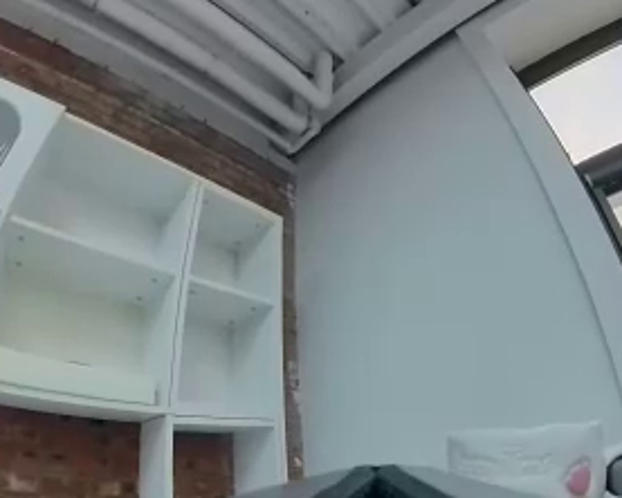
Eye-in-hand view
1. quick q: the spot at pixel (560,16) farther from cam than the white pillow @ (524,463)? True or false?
True.
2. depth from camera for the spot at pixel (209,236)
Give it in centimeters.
Approx. 118.5 cm.
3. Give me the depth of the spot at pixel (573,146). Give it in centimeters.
Approx. 106.5 cm.
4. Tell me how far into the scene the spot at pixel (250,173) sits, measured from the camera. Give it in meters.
Approx. 1.666 m.
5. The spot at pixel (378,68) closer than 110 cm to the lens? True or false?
False.
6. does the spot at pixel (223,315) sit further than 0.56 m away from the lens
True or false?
True.
